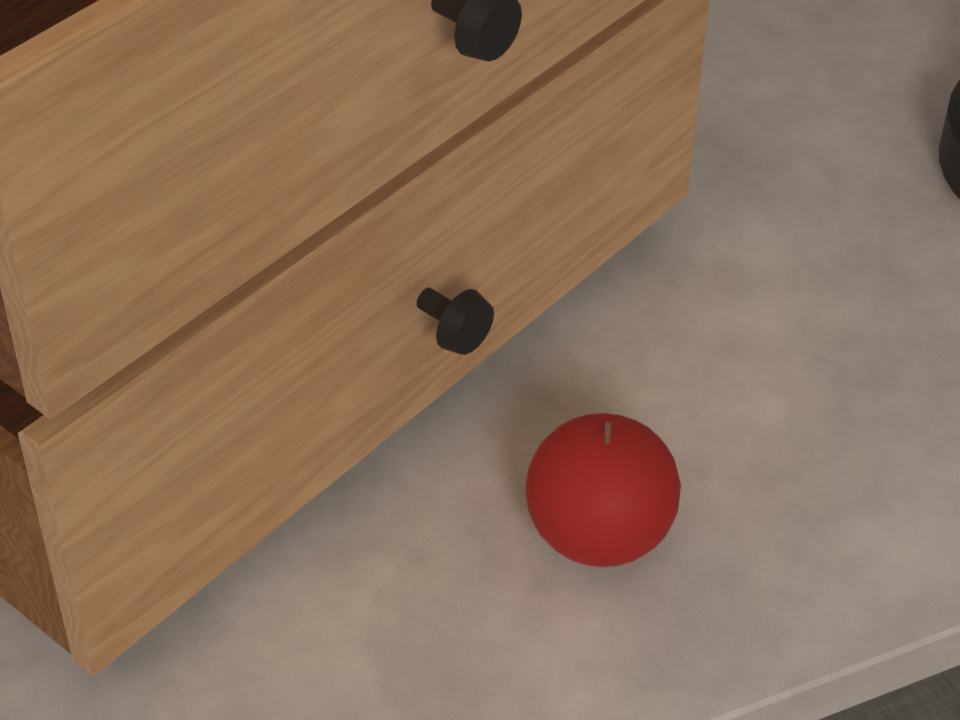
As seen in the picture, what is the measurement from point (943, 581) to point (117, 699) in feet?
1.124

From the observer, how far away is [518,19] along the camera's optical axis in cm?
67.7

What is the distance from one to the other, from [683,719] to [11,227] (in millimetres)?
338

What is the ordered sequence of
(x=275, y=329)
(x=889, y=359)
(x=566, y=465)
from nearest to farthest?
(x=275, y=329), (x=566, y=465), (x=889, y=359)

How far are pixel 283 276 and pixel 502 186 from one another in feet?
0.427

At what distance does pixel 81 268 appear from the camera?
0.604 m

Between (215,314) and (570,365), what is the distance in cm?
24.0

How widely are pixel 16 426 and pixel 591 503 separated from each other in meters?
0.256

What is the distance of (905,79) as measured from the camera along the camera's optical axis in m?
1.047

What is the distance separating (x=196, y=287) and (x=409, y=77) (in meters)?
0.112

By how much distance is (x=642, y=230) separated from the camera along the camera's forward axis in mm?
927

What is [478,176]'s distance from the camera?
0.784m

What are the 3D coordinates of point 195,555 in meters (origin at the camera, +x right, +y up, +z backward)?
(-0.112, -0.077, -0.757)

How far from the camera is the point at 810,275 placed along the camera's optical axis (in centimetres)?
93.5

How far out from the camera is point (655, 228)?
959 mm

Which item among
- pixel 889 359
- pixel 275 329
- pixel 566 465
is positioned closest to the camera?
pixel 275 329

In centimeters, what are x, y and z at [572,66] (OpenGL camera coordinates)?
(3.9, 12.3, -80.2)

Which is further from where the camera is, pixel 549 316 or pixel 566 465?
pixel 549 316

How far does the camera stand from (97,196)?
23.36 inches

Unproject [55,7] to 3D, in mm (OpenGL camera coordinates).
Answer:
(-175, 145, -790)

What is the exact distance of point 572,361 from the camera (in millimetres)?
892

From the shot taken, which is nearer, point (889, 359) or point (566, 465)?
point (566, 465)
